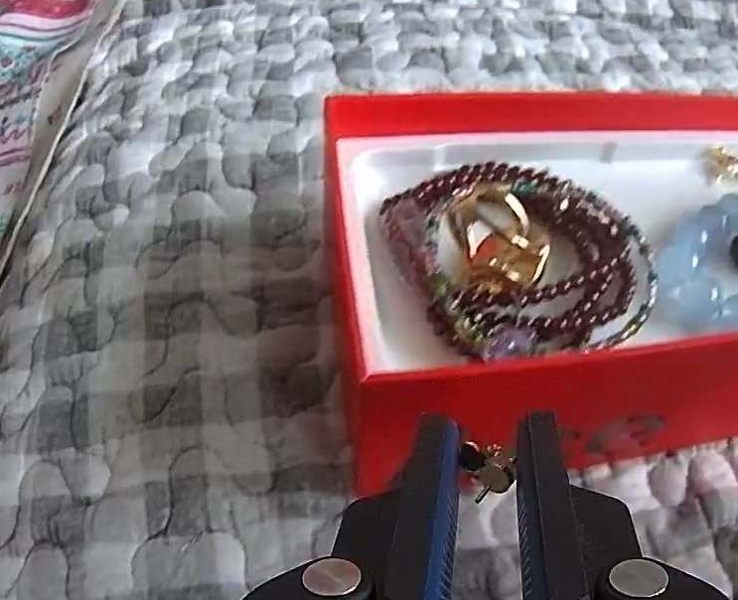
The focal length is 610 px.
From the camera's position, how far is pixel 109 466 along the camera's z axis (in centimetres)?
19.0

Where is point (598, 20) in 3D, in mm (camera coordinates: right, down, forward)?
(120, -149, 359)

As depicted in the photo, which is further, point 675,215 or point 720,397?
point 675,215

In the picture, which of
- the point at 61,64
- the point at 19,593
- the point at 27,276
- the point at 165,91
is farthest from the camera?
the point at 61,64

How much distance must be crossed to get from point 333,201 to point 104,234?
0.344ft

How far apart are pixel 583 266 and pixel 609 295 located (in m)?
0.011

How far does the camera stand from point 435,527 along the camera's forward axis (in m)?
0.094

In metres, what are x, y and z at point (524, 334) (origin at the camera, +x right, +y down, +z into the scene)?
(0.036, 0.008, 0.169)

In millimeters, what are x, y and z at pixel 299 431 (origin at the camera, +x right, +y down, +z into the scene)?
(-19, 36, 198)

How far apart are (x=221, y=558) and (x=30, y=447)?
0.223 feet

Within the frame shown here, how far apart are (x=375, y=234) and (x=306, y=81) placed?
0.420 ft

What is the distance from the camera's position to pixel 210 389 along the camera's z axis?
0.205 meters

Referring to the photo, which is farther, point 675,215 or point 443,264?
point 675,215

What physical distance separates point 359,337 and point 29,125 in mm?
245

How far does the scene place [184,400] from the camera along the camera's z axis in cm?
20.3

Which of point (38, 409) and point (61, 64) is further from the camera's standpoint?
point (61, 64)

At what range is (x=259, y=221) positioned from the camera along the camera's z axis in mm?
246

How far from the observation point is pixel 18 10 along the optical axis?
1.184 feet

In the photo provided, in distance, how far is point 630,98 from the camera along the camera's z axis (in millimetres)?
208

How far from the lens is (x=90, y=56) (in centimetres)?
32.4

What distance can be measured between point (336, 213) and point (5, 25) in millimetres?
299

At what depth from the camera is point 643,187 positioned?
212mm

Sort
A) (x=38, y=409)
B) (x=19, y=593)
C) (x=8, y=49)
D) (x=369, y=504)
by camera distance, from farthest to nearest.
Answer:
1. (x=8, y=49)
2. (x=38, y=409)
3. (x=19, y=593)
4. (x=369, y=504)
